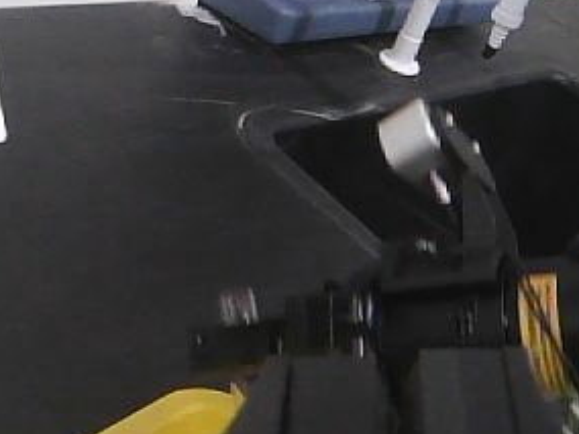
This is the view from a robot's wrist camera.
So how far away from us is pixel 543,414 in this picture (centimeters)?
The camera is 10.9 cm from pixel 543,414.
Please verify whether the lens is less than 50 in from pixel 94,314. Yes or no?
Yes
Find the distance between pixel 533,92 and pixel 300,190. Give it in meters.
About 0.458 m.
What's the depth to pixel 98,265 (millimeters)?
643 mm or so.
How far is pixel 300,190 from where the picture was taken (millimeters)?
Somewhere near 784 mm.
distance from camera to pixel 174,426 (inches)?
Estimated at 20.4 in.
